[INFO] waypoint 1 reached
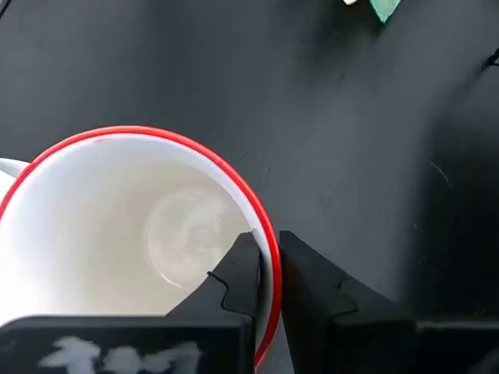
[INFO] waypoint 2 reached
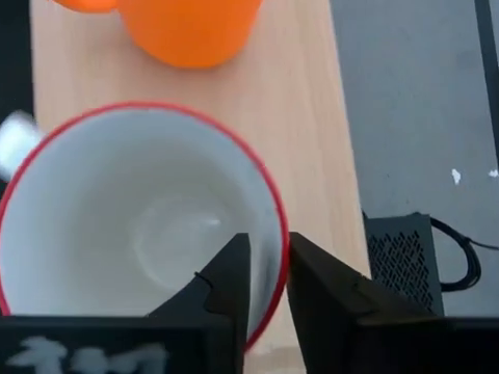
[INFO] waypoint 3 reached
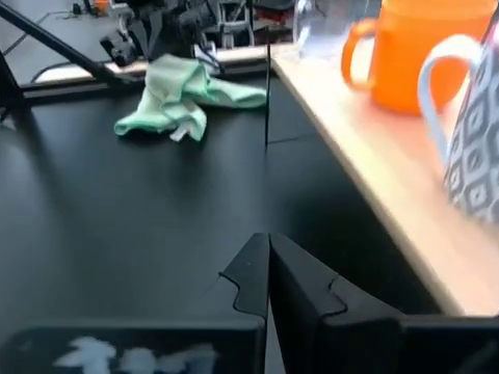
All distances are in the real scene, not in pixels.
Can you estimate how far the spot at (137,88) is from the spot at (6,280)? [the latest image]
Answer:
about 18.2 in
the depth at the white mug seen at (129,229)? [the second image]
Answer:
about 5.5 in
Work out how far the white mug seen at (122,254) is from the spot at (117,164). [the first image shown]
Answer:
about 1.8 in
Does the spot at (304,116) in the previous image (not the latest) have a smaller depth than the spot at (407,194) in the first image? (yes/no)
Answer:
yes
